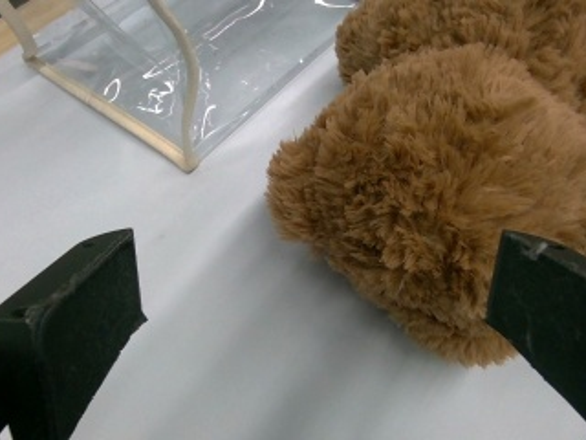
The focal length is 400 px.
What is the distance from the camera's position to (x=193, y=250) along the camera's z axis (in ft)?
0.834

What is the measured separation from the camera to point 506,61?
15.7 cm

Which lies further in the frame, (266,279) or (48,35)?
(48,35)

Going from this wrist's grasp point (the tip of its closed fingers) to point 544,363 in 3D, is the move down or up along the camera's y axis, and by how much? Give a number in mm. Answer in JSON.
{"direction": "down", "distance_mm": 20}

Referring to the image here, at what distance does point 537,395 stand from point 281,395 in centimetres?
13.5

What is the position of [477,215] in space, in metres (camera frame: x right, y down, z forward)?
(0.063, -0.002, 0.138)

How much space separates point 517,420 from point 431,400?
0.043m

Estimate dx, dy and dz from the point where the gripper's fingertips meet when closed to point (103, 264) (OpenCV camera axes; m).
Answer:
(-0.044, 0.002, -0.035)

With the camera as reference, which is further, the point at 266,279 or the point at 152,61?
the point at 152,61

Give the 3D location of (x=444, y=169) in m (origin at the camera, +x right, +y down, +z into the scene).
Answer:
(0.053, -0.018, 0.143)

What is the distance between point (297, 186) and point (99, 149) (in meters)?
0.185

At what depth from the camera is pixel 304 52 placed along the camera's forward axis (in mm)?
341

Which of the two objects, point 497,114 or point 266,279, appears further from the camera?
point 266,279

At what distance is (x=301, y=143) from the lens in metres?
0.199

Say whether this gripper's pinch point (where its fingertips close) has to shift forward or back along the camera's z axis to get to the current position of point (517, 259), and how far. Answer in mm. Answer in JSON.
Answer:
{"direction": "back", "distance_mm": 33}

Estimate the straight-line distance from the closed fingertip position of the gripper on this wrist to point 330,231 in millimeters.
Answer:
63

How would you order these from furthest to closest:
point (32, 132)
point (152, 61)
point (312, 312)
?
point (152, 61) → point (32, 132) → point (312, 312)

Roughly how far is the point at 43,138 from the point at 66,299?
0.959ft

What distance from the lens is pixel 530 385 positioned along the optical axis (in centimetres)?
21.4

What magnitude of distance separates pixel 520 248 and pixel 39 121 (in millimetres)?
349

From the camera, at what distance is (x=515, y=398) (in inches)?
8.29

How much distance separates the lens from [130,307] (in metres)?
0.090

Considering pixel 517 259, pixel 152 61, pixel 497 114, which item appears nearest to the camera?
pixel 517 259

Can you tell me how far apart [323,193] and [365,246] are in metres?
0.030

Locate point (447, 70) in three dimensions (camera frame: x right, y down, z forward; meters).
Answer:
(0.059, -0.057, 0.152)

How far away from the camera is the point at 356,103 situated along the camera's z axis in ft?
0.576

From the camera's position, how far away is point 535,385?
0.214m
